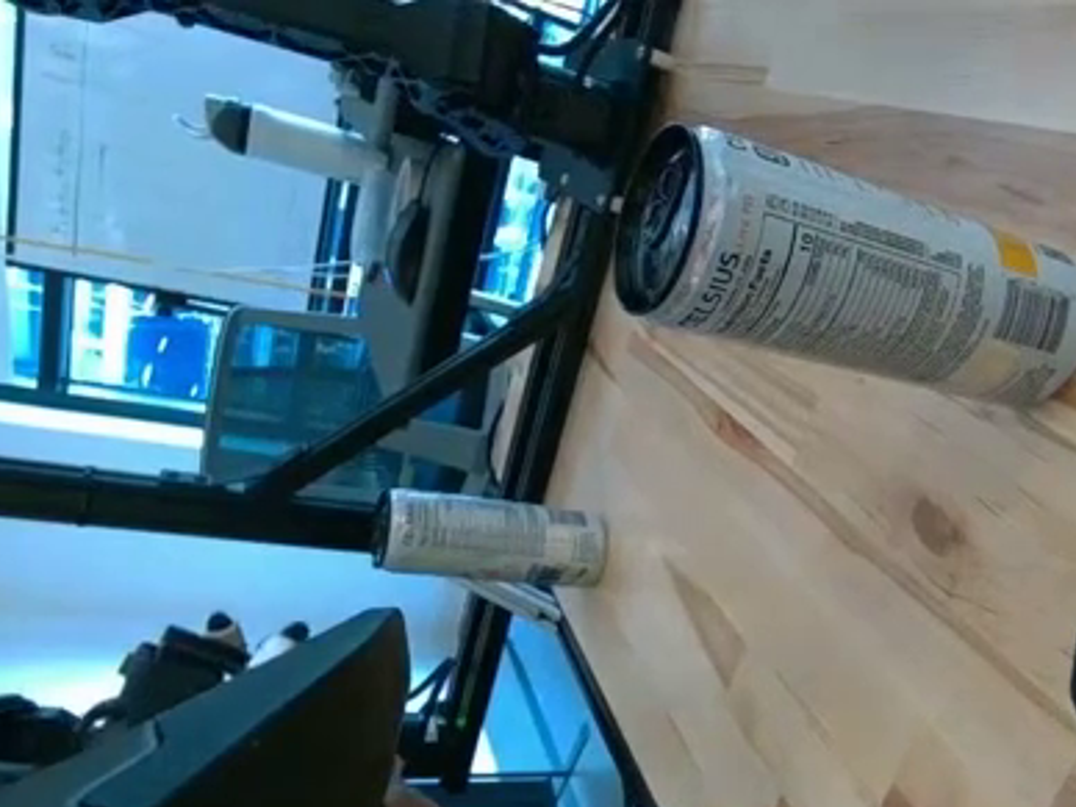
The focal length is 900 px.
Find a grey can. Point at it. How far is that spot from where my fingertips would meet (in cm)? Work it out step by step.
Where the fingertips would meet: at (760, 654), depth: about 10.9 cm
Grey can: at (786, 259), depth: about 25.0 cm
Ahead = object depth - fingertip depth = 25.0 - 10.9 = 14.1 cm
Right of the fingertips: about 2.1 cm
Down from the fingertips: about -8.6 cm
Total distance = sqrt(ahead^2 + right^2 + down^2) = sqrt(14.1^2 + 2.1^2 + (-8.6)^2) = 16.6 cm
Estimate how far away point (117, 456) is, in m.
3.020
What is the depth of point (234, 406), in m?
2.462
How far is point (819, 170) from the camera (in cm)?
26.0
